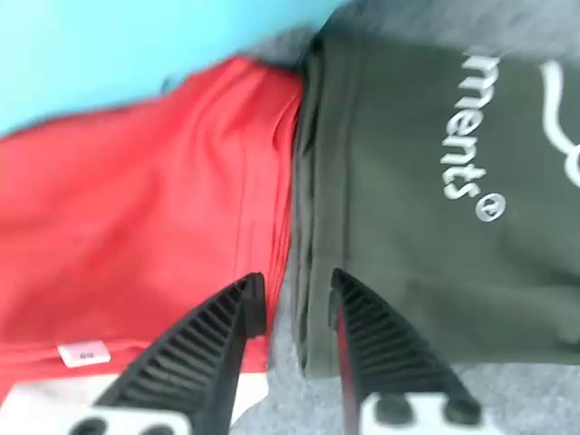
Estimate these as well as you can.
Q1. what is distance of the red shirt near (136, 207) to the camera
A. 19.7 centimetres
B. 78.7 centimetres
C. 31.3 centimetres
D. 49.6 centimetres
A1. A. 19.7 centimetres

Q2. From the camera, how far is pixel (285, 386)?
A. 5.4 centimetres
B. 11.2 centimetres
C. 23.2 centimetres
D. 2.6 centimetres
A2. C. 23.2 centimetres

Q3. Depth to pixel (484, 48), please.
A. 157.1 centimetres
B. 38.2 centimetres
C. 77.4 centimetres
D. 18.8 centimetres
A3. D. 18.8 centimetres

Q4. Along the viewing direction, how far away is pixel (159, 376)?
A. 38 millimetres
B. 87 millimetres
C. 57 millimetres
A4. B. 87 millimetres

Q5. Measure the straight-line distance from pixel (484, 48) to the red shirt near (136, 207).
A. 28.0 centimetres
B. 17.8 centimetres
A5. B. 17.8 centimetres

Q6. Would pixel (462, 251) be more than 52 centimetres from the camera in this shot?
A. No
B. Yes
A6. A. No

